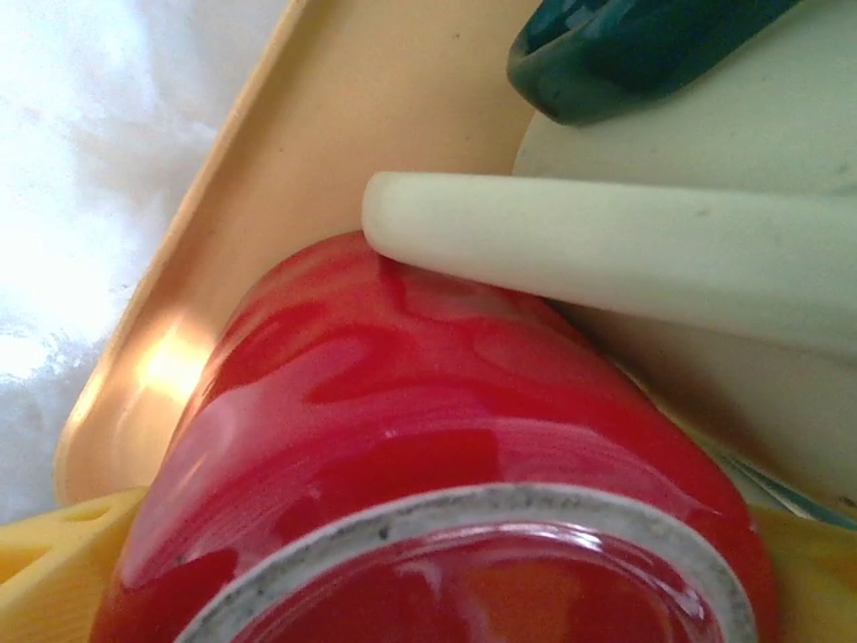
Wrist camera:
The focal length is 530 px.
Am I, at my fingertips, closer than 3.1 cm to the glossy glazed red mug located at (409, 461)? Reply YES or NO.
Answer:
NO.
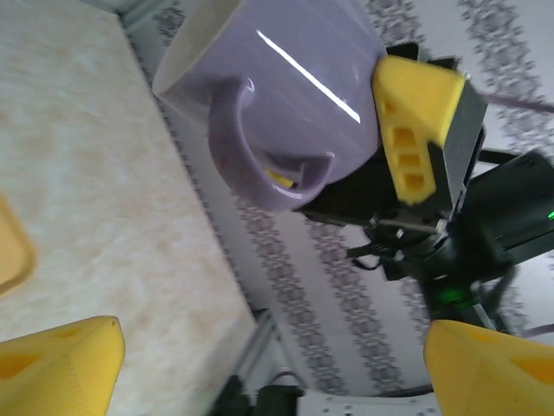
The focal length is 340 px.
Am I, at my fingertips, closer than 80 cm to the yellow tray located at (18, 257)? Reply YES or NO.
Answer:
YES.
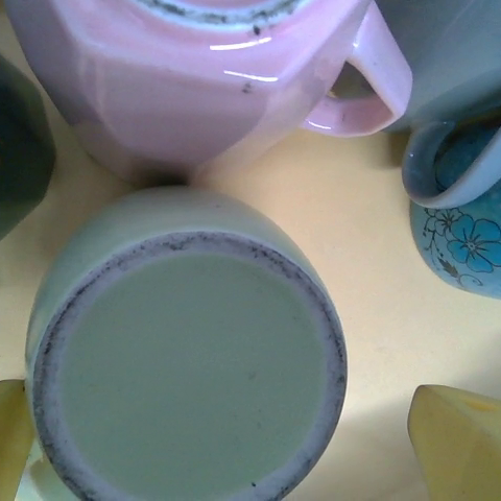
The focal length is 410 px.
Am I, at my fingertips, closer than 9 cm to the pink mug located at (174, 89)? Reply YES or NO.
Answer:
YES.
